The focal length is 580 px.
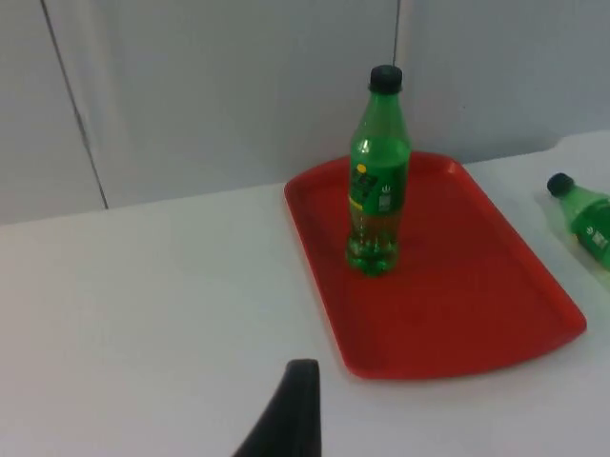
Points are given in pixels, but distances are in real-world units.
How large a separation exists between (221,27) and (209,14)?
1.9 cm

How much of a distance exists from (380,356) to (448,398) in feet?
0.248

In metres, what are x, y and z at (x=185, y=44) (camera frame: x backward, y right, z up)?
(-0.655, -0.137, 0.217)

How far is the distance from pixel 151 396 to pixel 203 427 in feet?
0.210

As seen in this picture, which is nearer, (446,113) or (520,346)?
(520,346)

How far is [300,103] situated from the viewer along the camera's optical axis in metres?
0.743

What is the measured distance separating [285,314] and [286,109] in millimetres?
272

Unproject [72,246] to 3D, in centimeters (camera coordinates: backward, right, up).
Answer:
(-72.3, -28.9, -0.9)

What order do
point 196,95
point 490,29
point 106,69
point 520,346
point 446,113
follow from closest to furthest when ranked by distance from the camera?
point 520,346 < point 106,69 < point 196,95 < point 490,29 < point 446,113

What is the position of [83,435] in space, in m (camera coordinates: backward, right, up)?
(-0.523, -0.199, -0.174)

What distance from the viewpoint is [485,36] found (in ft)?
2.463

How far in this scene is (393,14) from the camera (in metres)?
0.698

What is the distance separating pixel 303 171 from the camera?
813 mm

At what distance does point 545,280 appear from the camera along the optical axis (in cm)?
65.4

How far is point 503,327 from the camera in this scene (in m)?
0.609

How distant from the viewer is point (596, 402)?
21.32 inches

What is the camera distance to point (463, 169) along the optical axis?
2.667 ft

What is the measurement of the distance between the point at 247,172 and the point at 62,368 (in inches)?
13.53

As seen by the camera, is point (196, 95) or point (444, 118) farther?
point (444, 118)

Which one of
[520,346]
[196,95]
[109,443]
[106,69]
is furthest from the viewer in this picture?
[196,95]

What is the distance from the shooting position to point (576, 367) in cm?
57.2

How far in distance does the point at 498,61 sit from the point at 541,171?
0.554 ft

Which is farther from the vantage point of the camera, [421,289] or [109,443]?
[421,289]
